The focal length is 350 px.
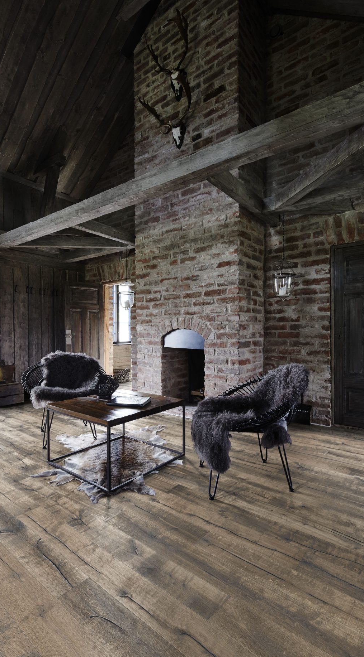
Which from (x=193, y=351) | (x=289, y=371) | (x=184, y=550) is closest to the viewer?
(x=184, y=550)

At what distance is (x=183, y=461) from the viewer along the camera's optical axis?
9.23ft

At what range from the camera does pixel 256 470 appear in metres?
2.62

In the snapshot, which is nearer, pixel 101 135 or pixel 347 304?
pixel 347 304

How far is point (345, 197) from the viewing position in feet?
11.0

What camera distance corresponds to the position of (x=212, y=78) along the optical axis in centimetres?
389

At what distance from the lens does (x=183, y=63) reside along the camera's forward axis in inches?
167

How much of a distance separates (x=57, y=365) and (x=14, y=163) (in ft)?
11.8

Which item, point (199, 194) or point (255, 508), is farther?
point (199, 194)

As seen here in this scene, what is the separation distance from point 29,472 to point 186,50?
4623 millimetres

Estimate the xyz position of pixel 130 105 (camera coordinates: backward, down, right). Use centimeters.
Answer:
(-583, -363, -84)

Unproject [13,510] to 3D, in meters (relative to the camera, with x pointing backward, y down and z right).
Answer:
(-2.08, 1.10, -1.01)

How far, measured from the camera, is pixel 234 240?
3.67 metres

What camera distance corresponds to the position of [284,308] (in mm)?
4006

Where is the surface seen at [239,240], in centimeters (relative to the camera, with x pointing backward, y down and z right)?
(-364, -91, 60)

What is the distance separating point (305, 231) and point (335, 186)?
0.67 m

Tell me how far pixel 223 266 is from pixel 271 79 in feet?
7.94

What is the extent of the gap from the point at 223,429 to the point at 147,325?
2.55 metres

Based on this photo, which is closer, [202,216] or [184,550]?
[184,550]

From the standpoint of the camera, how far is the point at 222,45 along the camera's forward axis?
381 cm

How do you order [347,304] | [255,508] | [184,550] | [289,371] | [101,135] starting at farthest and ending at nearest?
[101,135] > [347,304] > [289,371] > [255,508] > [184,550]

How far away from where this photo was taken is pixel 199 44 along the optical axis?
159 inches

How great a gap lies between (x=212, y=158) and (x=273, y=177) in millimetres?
1808
